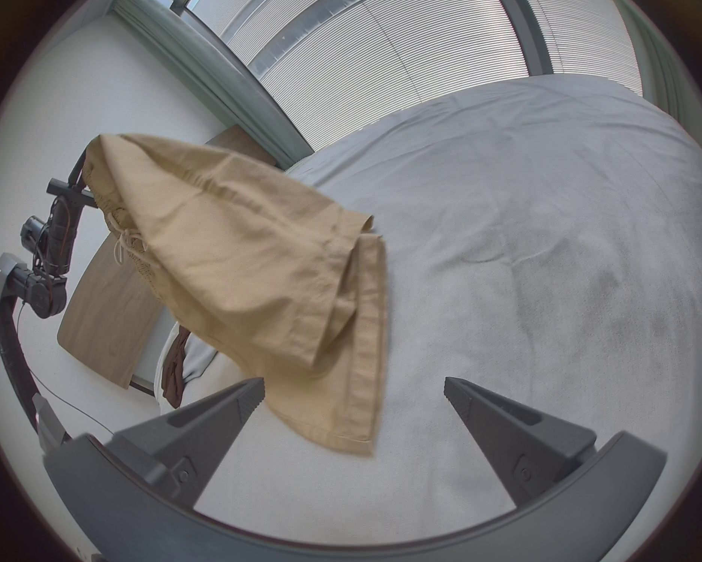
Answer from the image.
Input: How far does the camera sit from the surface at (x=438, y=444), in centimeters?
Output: 9.9
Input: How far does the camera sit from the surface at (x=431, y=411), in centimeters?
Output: 11.4
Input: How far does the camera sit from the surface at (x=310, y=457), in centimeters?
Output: 13.6
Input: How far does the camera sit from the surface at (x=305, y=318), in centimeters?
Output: 15.7
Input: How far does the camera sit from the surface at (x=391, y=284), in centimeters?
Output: 19.7
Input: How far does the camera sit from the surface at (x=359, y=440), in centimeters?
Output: 12.3
